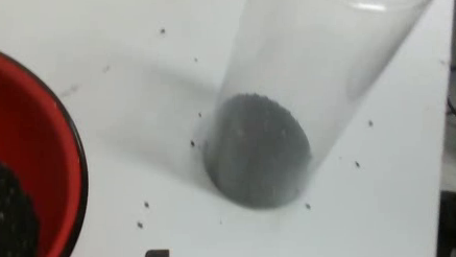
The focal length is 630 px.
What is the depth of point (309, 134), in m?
0.281
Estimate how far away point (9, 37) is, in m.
0.374
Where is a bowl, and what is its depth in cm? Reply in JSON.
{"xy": [67, 159], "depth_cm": 28.0}
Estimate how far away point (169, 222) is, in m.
0.341
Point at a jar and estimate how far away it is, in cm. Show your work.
Location: (310, 60)
Edges: (245, 4), (369, 89)
Apparent span = √((369 − 245)² + (89 − 4)²) = 150 px
True span ≈ 6.1 cm
Distance = focal length × true span ÷ apparent span = 630 × 6.1 ÷ 150 = 25.6 cm
